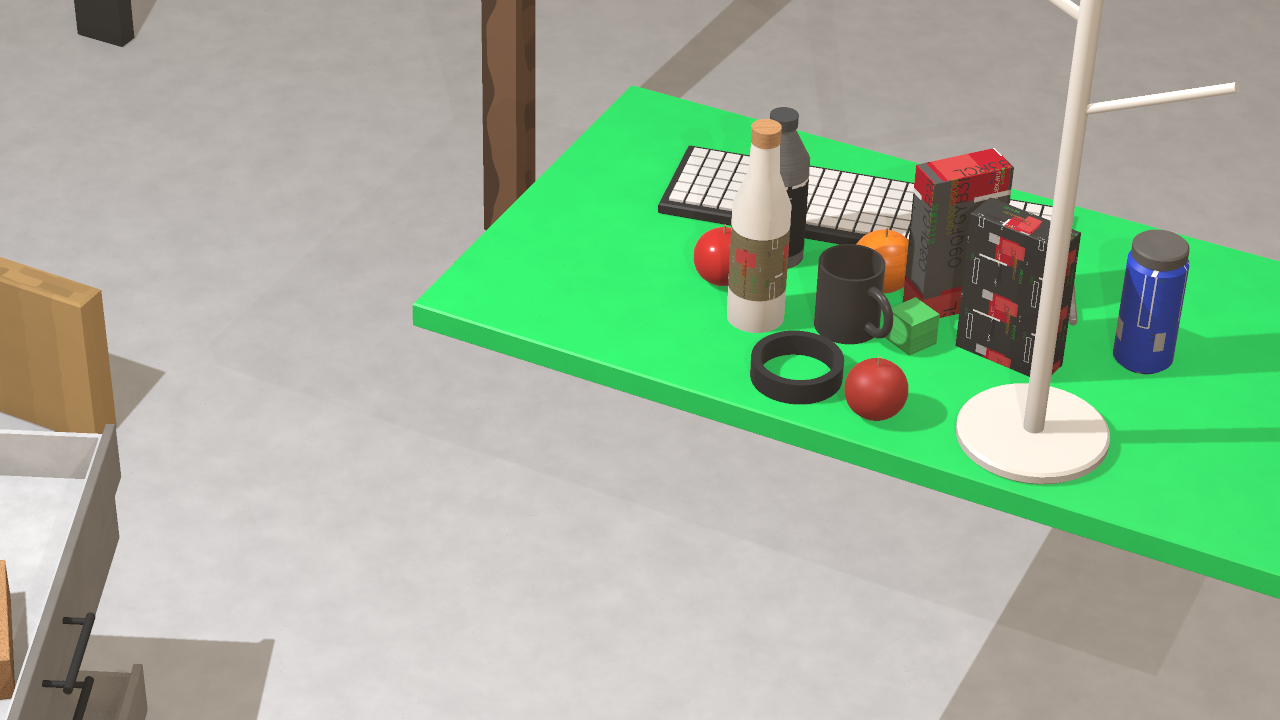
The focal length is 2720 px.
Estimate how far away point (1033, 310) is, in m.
2.73
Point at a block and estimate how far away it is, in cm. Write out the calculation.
Position in the image: (913, 326)
Edges: (898, 346), (928, 306)
Size in the image = √((928 − 898)² + (346 − 306)²) = 50 px
Real size ≈ 5.1 cm
Depth = focal length × real size ÷ size in the image = 2720 × 5.1 ÷ 50 = 277.4 cm
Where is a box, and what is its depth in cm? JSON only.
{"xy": [1009, 286], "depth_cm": 272.9}
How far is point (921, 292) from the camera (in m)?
2.82
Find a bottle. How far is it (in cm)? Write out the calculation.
Position in the image: (760, 237)
Edges: (731, 224), (789, 227)
Size in the image = √((789 − 731)² + (227 − 224)²) = 58 px
Real size ≈ 5.9 cm
Depth = focal length × real size ÷ size in the image = 2720 × 5.9 ÷ 58 = 276.7 cm
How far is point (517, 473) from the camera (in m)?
4.11
